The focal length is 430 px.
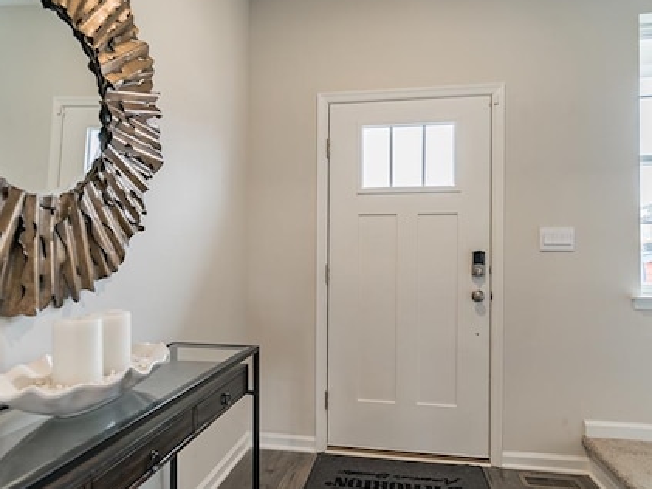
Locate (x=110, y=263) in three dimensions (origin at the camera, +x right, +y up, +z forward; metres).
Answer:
(-0.67, -0.06, 1.32)

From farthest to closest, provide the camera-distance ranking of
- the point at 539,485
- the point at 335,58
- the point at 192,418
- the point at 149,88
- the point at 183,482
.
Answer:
the point at 335,58 → the point at 539,485 → the point at 183,482 → the point at 149,88 → the point at 192,418

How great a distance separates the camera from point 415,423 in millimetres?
2442

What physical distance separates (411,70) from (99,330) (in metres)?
2.25

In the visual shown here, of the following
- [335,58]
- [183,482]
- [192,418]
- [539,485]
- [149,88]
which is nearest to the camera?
[192,418]

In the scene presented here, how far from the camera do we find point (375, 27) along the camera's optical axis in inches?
101

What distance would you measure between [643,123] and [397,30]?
4.92ft

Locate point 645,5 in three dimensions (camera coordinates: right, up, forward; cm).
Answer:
(173, 130, 236)

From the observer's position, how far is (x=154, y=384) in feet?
3.79

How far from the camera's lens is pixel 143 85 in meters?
1.50

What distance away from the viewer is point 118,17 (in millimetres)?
1344

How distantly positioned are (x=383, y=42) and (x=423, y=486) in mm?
2467

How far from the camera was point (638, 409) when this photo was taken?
7.48 ft

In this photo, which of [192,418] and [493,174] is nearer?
[192,418]

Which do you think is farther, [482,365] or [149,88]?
[482,365]

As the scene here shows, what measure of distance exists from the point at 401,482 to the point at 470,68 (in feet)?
7.53

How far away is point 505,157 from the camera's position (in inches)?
95.2

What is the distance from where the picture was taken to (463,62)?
2486 mm

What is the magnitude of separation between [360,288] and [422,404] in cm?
76

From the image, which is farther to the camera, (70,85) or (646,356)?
(646,356)

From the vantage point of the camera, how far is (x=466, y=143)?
8.03ft

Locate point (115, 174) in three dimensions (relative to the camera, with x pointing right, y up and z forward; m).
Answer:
(-0.67, 0.22, 1.35)

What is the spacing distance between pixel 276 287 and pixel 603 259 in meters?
1.85
